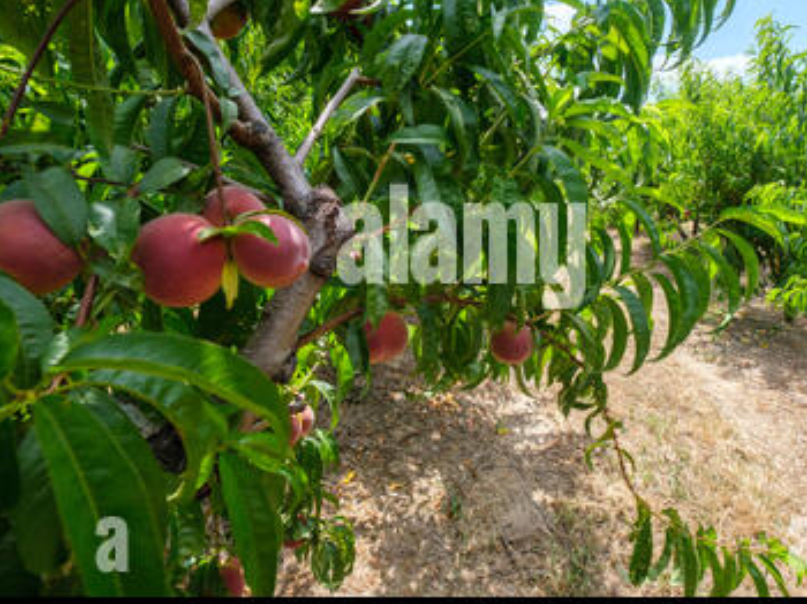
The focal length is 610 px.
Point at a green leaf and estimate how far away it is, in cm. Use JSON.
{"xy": [187, 370], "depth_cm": 31.8}
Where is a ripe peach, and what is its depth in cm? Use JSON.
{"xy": [26, 247], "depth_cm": 42.0}
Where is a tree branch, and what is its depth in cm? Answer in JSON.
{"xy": [270, 157], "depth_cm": 61.4}
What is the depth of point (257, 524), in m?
0.39
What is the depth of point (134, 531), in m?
0.30
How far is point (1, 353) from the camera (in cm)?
31.8
